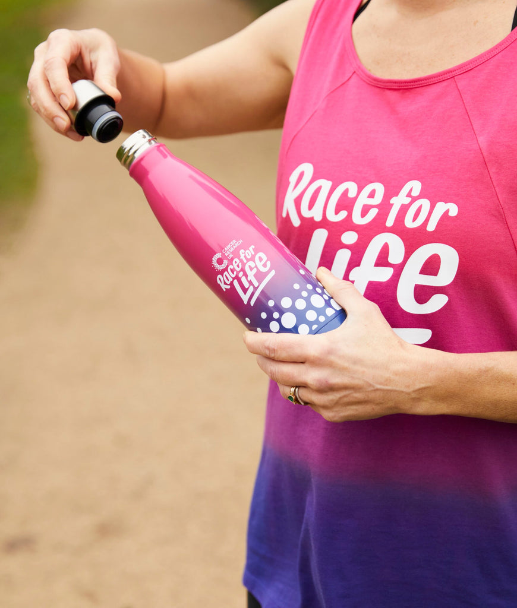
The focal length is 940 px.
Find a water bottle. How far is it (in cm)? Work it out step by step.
Pixel: (228, 244)
Endpoints: (124, 142), (321, 332)
Size in the image = √((321 - 124)² + (332 - 142)²) = 274 px
Real size ≈ 22.4 cm
Depth = focal length × real size / size in the image = 940 × 22.4 / 274 = 76.8 cm
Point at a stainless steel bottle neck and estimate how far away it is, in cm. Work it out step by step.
Pixel: (135, 147)
Endpoints: (120, 161), (150, 133)
Size in the image = √((150 - 120)² + (161 - 133)²) = 41 px
Real size ≈ 3.4 cm
Depth = focal length × real size / size in the image = 940 × 3.4 / 41 = 78.0 cm
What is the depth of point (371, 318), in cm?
70.8
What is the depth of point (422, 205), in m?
0.740
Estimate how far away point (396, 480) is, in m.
0.783
